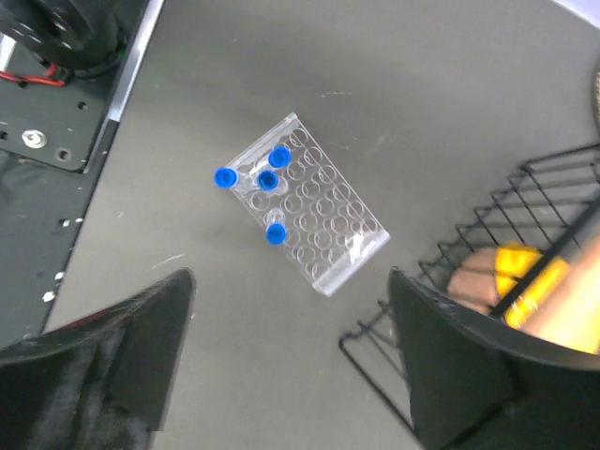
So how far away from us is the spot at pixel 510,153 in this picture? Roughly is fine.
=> 39 centimeters
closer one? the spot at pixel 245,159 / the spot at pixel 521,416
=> the spot at pixel 521,416
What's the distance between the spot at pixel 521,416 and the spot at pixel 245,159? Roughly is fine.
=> 27 centimeters
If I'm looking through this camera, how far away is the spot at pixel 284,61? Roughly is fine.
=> 33 centimeters
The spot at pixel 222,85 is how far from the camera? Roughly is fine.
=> 31 centimeters
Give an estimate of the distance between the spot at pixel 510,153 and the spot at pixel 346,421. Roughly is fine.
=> 32 centimeters
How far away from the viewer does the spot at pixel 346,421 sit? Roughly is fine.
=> 34 centimeters
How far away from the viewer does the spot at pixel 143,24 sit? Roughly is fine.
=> 30 centimeters
